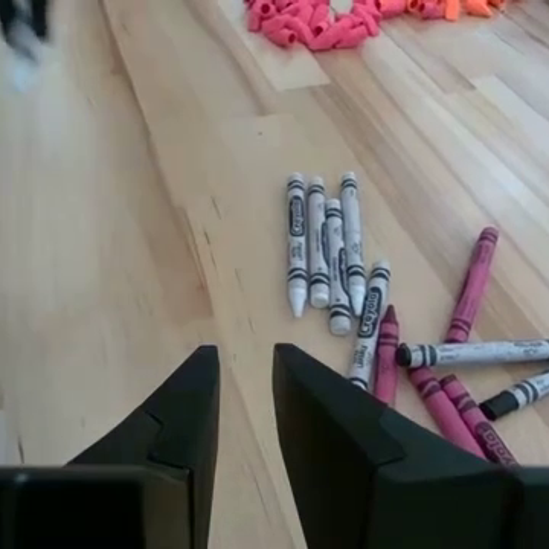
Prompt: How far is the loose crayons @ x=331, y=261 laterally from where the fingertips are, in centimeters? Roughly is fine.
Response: 5 centimeters to the right.

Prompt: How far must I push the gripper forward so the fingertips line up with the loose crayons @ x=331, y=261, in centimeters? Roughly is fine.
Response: Around 13 centimeters.

